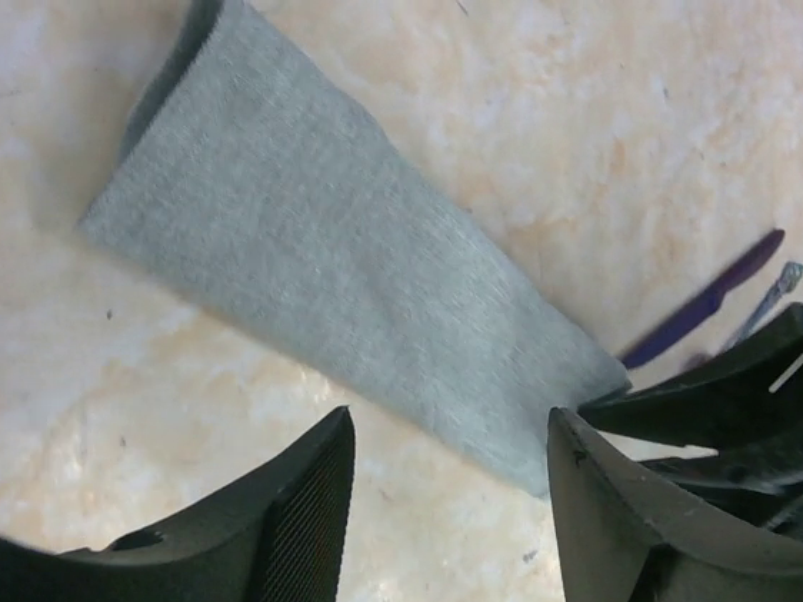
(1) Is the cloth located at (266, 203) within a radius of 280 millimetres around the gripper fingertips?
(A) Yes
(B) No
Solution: A
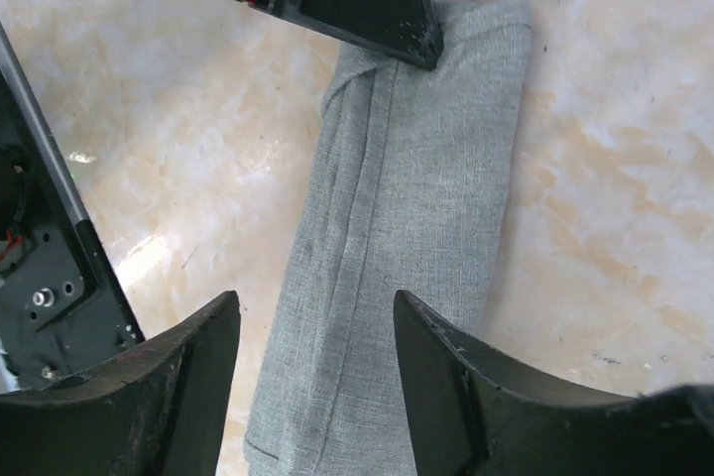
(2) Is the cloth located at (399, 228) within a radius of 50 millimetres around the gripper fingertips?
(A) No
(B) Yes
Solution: A
